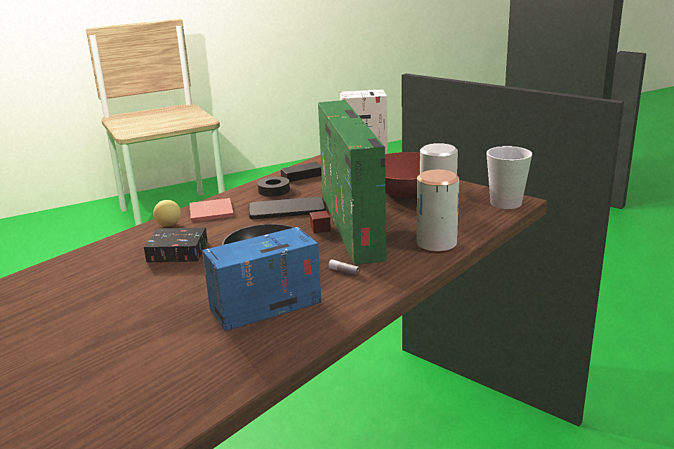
- please estimate depth for the ball located at (167, 213)
(A) 1.22 m (B) 1.81 m
- A
- Tell me the distance from the viewpoint to the phone located at (286, 208).
(A) 3.07 m (B) 1.99 m (C) 1.29 m
- C
- If I'm looking through this camera, how far away is the surface at (303, 150)?
(A) 0.68 m (B) 1.21 m (C) 2.17 m (D) 3.87 m
- D
- Tell me the distance from the viewpoint to the box located at (354, 180).
(A) 0.48 m (B) 1.03 m (C) 4.78 m (D) 2.22 m
- B
- Could you estimate how far the surface at (344, 284) is from the camera?
(A) 1.90 m (B) 3.51 m (C) 0.56 m (D) 1.03 m
- D
- From this vantage point, how far off is the surface at (347, 129)?
(A) 2.97 m (B) 1.10 m (C) 1.81 m
- B
